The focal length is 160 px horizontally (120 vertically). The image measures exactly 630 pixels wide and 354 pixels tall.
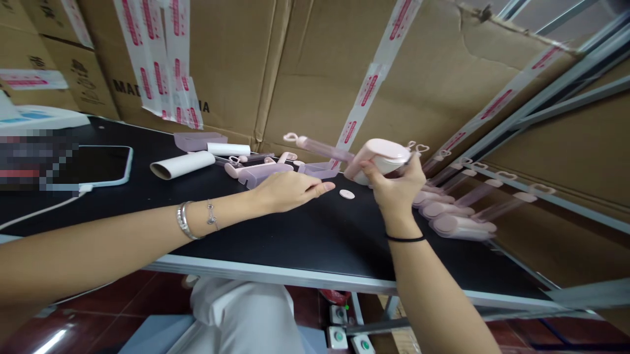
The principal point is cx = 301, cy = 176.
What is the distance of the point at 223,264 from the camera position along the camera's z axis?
0.574 ft

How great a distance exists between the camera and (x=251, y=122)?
0.44 meters

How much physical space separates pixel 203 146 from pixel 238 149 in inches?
3.12

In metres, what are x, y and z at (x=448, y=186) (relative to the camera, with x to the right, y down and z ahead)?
(0.416, 0.038, 0.441)

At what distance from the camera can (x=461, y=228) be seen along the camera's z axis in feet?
1.06

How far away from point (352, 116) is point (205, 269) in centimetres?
49.7

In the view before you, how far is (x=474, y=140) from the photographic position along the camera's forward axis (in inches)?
18.14

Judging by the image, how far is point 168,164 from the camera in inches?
10.44

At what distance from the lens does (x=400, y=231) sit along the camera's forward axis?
0.21 meters

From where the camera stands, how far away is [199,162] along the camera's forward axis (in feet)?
1.03

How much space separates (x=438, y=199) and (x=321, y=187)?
1.365ft

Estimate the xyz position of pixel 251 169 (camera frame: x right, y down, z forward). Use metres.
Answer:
(-0.097, -0.018, 0.303)

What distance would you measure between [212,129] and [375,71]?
1.492ft

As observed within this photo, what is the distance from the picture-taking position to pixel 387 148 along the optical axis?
0.644 feet

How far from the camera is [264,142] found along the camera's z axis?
478 mm

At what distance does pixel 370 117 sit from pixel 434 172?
0.32 m

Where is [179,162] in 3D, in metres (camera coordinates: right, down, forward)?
(-0.218, -0.033, 0.279)
